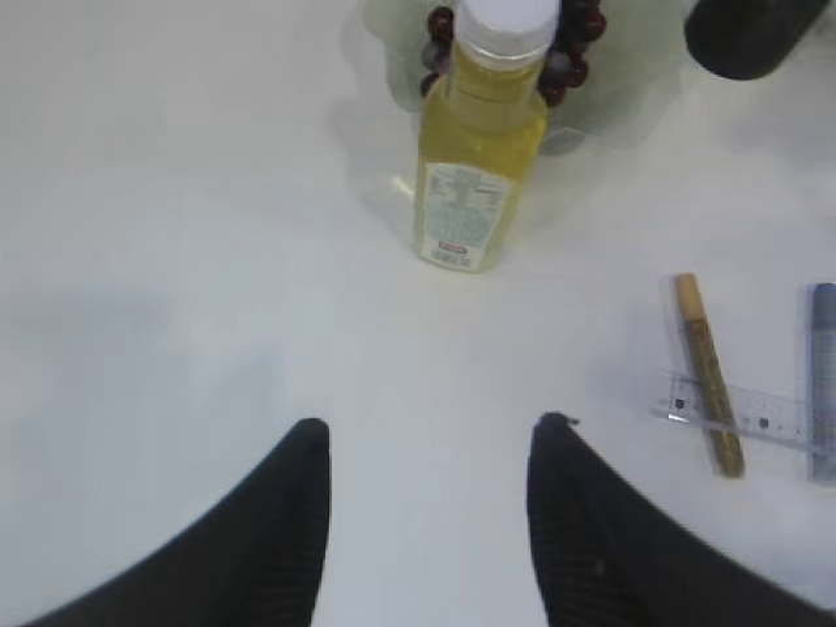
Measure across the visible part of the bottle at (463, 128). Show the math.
Real size ≈ 5.8 cm
Opposite edges: (422, 122), (540, 140)
Apparent size = √((540 − 422)² + (140 − 122)²) = 119 px
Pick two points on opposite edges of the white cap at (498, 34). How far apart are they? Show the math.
Real size ≈ 3.9 cm
Opposite edges: (456, 34), (554, 34)
Apparent size = 554 − 456 = 98 px
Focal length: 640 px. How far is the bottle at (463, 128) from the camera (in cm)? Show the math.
Depth = focal length × real size ÷ apparent size = 640 × 5.8 ÷ 119 = 31.2 cm
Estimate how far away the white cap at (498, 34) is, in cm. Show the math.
Depth = focal length × real size ÷ apparent size = 640 × 3.9 ÷ 98 = 25.5 cm
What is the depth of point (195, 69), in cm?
48.4
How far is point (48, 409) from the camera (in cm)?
38.9
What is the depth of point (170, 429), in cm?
38.6
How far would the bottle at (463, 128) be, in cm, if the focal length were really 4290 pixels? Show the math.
Depth = focal length × real size ÷ apparent size = 4290 × 5.8 ÷ 119 = 209.1 cm
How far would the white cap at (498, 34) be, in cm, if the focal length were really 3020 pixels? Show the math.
Depth = focal length × real size ÷ apparent size = 3020 × 3.9 ÷ 98 = 120.2 cm
